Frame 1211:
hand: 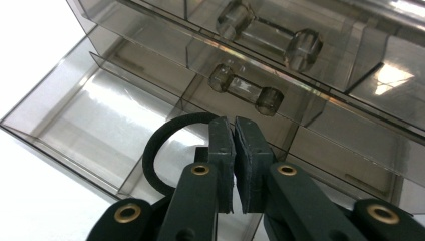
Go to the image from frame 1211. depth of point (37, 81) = 15.8 centimetres
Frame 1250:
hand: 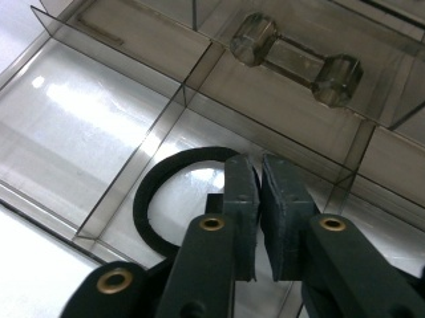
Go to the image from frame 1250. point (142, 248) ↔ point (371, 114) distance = 9.2 centimetres
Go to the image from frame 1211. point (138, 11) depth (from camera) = 10.6 centimetres
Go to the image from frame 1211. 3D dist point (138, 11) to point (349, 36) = 9.2 centimetres
